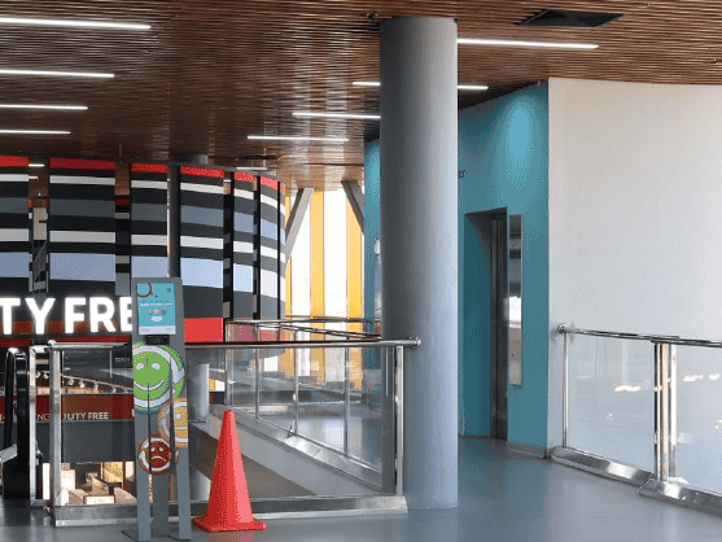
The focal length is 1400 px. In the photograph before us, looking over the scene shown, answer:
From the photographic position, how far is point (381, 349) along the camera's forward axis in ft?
31.4

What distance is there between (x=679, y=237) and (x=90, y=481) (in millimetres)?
5698

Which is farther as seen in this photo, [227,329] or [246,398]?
[227,329]

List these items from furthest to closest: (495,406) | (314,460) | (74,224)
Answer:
1. (74,224)
2. (495,406)
3. (314,460)

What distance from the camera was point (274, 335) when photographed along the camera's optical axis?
65.0ft

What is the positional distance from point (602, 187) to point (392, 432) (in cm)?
412

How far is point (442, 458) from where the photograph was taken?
956 centimetres

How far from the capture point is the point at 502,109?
13.4 meters

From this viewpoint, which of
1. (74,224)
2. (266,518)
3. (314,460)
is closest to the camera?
(266,518)

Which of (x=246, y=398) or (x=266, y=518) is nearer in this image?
(x=266, y=518)

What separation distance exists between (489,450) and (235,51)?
429 cm

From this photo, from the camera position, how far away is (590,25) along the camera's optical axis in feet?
33.1

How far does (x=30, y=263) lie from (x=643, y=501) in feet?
39.2

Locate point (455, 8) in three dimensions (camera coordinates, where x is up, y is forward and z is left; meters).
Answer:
(1.80, 9.52, -0.65)

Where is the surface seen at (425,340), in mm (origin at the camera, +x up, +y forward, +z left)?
(-478, 9692, -449)

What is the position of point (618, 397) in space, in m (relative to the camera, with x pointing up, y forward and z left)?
(-0.99, 11.02, -2.03)

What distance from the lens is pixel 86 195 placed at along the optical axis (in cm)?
1996

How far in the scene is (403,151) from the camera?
9.79m

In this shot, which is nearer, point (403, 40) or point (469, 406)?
point (403, 40)

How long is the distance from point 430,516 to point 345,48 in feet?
13.2

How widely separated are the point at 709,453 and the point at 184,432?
3710 millimetres

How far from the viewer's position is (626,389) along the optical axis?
1090 cm

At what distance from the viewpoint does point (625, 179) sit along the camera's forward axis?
41.6 feet
